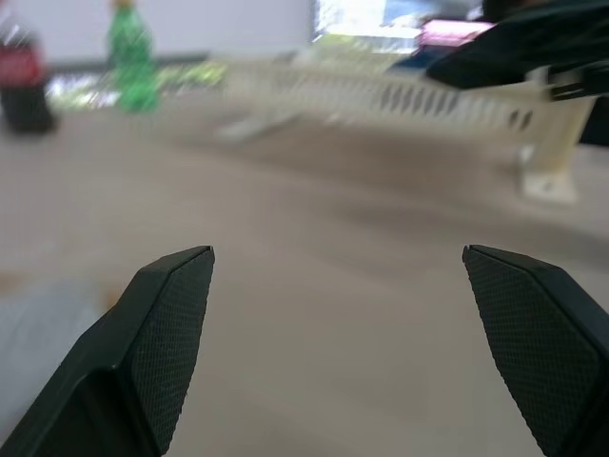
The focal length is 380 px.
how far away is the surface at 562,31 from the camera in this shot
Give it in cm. 18.5 cm
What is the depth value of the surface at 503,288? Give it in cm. 8.3 cm
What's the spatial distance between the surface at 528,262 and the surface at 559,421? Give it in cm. 3.1 cm
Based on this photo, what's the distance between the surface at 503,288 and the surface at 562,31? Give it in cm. 17.6 cm
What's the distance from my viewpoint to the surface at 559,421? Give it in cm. 6.5 cm
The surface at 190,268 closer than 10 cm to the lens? yes
